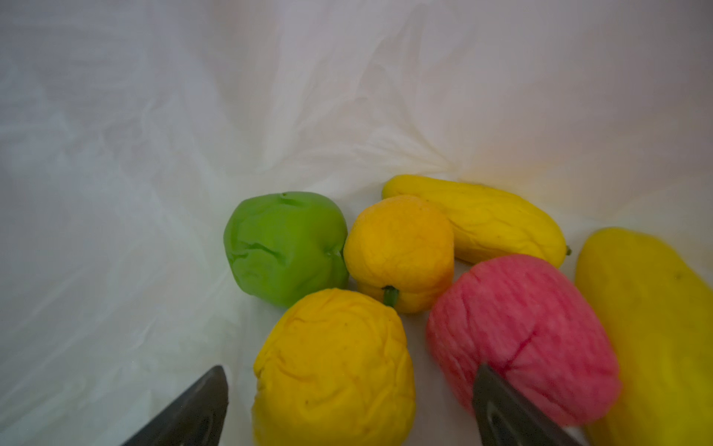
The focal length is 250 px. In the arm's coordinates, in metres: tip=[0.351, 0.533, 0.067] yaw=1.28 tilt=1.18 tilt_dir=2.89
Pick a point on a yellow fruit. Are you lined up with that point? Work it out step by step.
Yellow fruit: at (501, 225)
Spot straight below the gripper: (346, 379)
Gap right in the picture ~ 0.094 m
Gap up in the picture ~ 0.080 m
Picture right, in the arm's axes = (cos(yaw), sin(yaw)) = (cos(1.28), sin(1.28)) = (0.287, 0.958)
Picture up, in the arm's axes = (-sin(yaw), cos(yaw)) = (-0.958, 0.287)
Move = gap right * picture right + gap up * picture up = 0.094 * (0.287, 0.958) + 0.080 * (-0.958, 0.287) = (-0.050, 0.113) m
Goal = tip + move = (0.351, 0.533) + (-0.050, 0.113) = (0.301, 0.646) m
Length of the move = sqrt((-0.050)**2 + 0.113**2) = 0.124 m
Lined up (within 0.02 m)? 0.124 >= 0.02, so no
